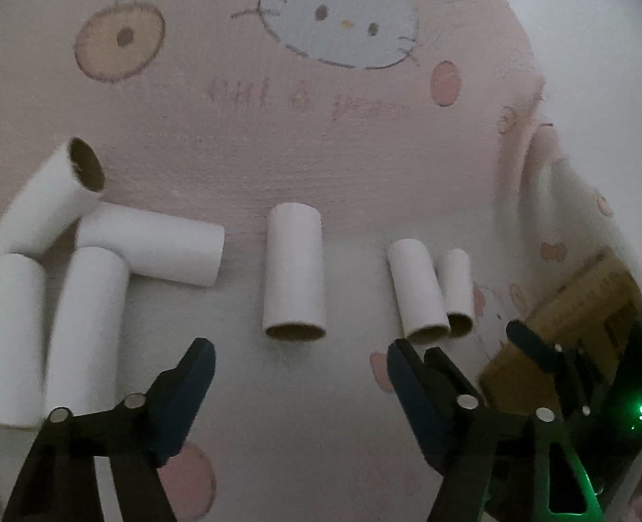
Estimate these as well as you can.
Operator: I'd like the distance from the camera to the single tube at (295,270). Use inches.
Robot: About 8.6 in
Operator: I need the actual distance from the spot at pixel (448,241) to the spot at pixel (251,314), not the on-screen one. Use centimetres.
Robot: About 31.2 cm
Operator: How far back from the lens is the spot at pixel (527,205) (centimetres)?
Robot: About 42.1 cm
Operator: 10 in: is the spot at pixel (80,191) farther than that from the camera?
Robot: No
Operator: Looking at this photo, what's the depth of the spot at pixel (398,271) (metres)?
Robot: About 0.302 m
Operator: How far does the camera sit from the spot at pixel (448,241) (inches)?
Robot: About 15.8 in
